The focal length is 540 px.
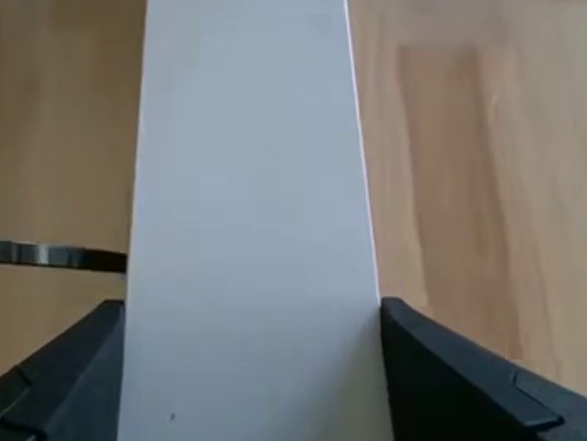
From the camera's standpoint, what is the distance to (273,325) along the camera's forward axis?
102 mm

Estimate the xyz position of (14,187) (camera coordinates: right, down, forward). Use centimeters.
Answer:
(-9.8, -1.2, 17.6)

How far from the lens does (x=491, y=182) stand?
0.672ft

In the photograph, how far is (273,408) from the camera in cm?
9.6

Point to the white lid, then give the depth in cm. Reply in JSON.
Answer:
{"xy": [246, 218], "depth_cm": 11.3}

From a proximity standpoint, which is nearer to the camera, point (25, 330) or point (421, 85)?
point (25, 330)

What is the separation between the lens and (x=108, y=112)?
190 millimetres

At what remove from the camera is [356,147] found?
12.3 cm

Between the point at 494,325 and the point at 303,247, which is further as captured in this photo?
the point at 494,325

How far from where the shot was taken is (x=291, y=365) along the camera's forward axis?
9.9 centimetres

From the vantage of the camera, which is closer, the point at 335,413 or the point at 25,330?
the point at 335,413

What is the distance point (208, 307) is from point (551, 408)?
0.188 ft

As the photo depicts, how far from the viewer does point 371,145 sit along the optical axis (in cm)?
20.2

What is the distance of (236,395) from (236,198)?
41mm

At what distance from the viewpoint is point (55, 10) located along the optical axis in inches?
7.91

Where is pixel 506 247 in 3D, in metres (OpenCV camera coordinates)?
(0.071, 0.009, 0.198)

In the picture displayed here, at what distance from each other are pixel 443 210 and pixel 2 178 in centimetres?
15.5
